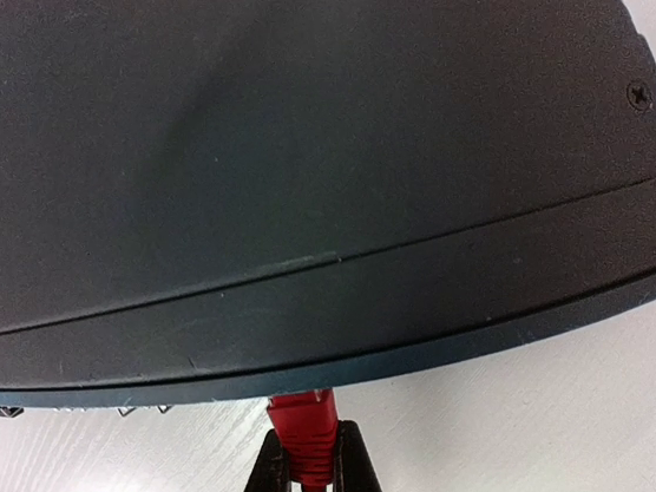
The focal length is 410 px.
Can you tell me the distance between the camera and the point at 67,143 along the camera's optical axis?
2.85 inches

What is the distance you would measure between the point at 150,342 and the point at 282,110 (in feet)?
0.16

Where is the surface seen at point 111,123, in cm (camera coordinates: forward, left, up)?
(7.0, 4.3, 2.4)

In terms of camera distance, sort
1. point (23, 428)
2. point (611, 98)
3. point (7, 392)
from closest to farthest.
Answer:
point (611, 98) → point (7, 392) → point (23, 428)

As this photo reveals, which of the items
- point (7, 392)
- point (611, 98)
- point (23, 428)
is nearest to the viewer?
point (611, 98)

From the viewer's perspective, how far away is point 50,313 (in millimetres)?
76

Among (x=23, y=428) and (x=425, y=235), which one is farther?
(x=23, y=428)

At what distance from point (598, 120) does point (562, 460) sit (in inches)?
4.00

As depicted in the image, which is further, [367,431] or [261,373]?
[367,431]

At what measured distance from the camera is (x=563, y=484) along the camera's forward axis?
10.0 cm

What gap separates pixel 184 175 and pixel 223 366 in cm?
3.5

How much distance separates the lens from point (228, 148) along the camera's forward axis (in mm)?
66

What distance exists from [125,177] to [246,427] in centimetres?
8.4

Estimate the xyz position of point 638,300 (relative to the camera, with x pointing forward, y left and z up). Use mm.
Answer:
(56, -54, -10)

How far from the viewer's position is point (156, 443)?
12.2cm

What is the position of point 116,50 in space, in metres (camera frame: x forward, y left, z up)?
(0.070, 0.044, 0.041)

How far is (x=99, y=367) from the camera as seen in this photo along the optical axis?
0.243 ft

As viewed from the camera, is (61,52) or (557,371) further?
(557,371)

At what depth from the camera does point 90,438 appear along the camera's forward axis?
0.13 meters

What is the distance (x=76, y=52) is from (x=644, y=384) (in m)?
0.18

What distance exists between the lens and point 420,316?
0.201 feet

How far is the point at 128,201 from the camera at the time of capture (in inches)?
2.76
